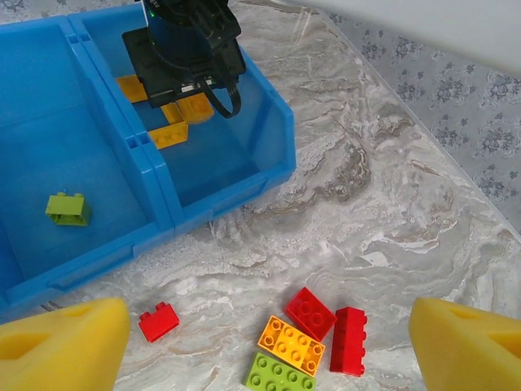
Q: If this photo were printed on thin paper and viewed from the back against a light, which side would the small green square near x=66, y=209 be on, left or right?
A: right
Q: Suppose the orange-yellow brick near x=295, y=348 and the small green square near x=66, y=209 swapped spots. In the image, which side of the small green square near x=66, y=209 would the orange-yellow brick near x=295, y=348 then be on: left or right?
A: left
